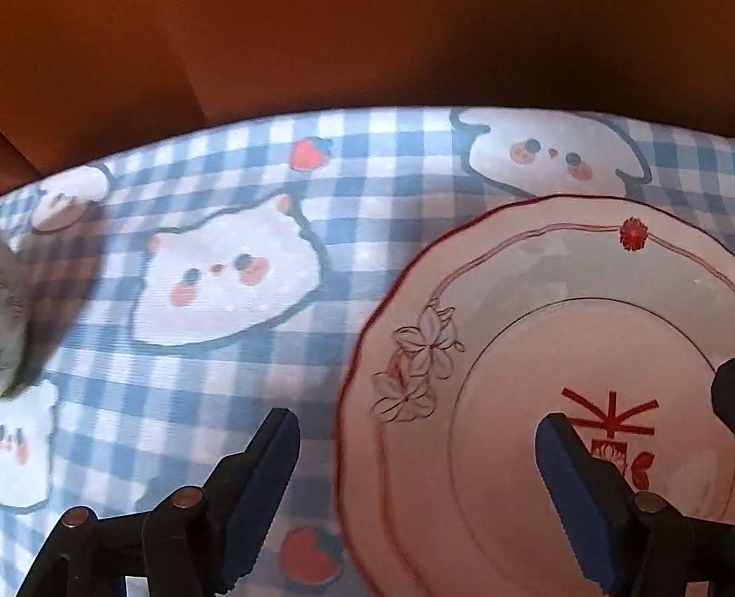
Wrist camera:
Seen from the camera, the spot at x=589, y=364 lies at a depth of 5.2 in.
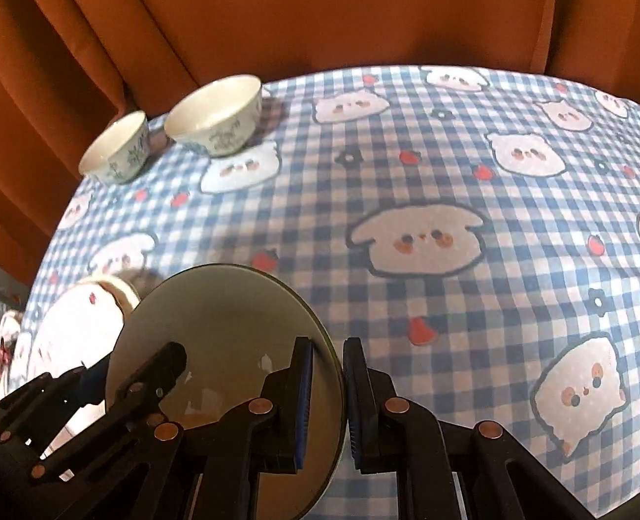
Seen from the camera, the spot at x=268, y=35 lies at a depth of 14.2 in.
